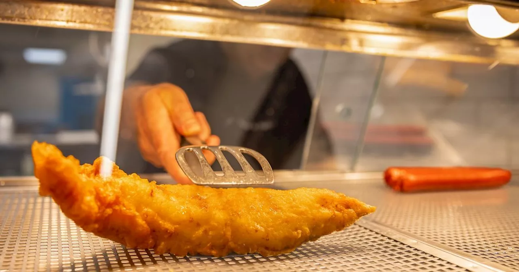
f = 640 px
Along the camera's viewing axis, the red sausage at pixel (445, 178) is 80.0 cm out.
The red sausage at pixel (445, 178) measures 2.7 cm across.
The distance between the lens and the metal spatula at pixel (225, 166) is 57.8 cm.
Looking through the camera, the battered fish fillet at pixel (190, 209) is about 52.8 cm away.
